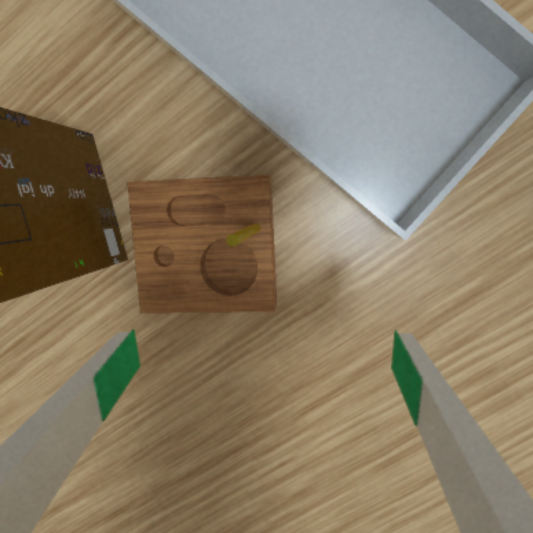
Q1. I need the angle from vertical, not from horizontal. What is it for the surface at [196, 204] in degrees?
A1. 90

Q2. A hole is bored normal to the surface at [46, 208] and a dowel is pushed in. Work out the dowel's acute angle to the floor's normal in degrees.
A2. 90

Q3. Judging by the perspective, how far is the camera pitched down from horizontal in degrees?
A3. 77

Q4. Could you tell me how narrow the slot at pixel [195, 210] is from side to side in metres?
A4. 0.016

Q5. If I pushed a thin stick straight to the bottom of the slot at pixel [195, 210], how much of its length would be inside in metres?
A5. 0.005

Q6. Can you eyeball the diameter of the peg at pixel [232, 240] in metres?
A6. 0.005

